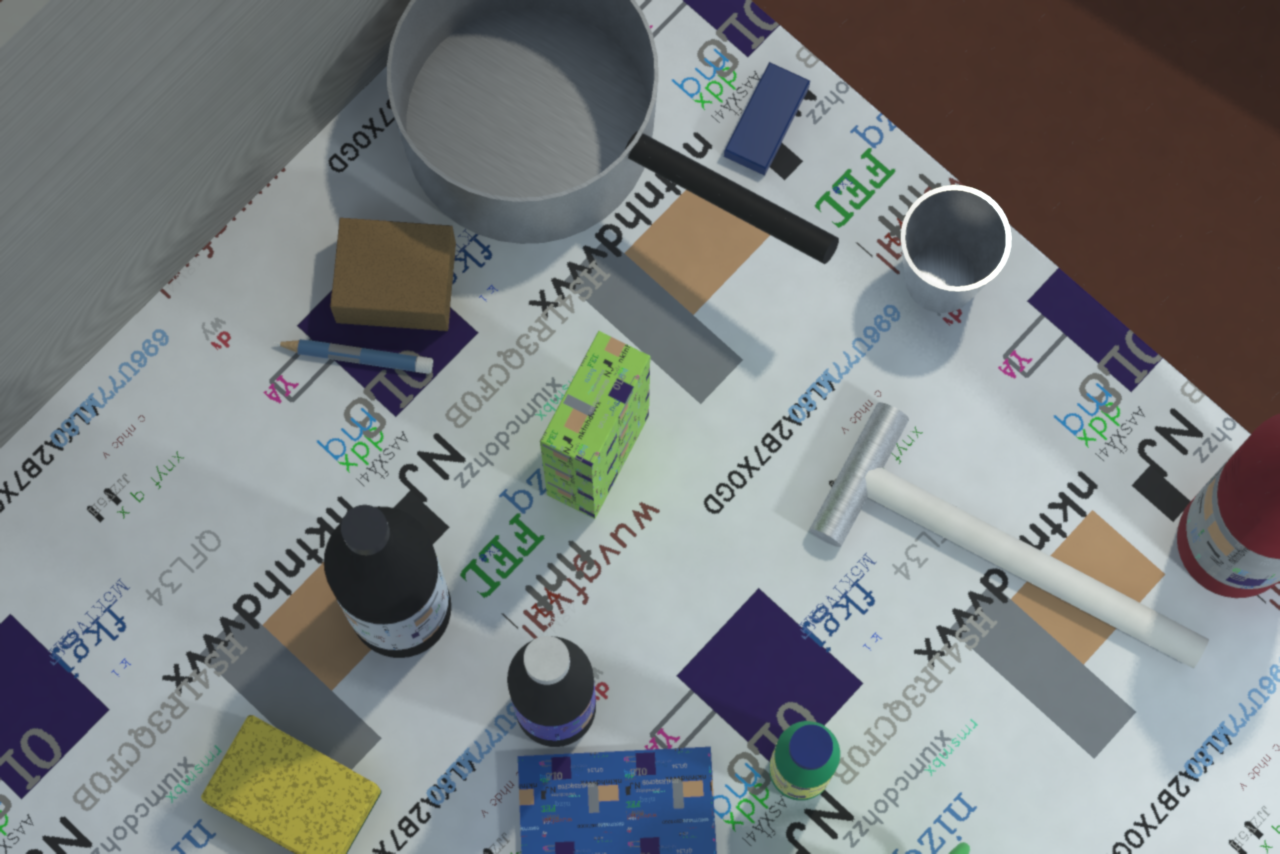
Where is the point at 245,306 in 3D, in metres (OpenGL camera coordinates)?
(-0.300, 0.092, -2.224)

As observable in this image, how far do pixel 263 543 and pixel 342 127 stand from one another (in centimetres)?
33.1

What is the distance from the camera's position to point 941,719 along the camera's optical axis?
2.152 meters

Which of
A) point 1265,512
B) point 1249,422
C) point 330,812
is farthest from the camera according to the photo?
point 1249,422

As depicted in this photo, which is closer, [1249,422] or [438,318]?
[438,318]

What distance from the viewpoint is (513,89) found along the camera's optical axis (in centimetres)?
226.0

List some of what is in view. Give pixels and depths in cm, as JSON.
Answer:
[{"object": "marker", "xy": [359, 355], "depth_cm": 220.3}]

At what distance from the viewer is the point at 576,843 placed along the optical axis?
2.120 meters

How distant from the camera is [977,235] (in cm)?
219.1

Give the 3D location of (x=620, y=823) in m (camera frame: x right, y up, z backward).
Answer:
(-0.014, -0.288, -2.124)

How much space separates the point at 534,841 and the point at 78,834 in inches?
13.11

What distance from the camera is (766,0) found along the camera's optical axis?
325.2 cm

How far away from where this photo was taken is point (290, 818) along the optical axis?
2.101m

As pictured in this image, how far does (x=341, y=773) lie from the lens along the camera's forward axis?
210.9 cm

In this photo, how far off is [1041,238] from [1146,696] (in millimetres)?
1110

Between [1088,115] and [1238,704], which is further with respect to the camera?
[1088,115]

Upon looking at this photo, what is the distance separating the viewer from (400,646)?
83.09 inches

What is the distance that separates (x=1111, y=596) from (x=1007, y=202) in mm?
1114
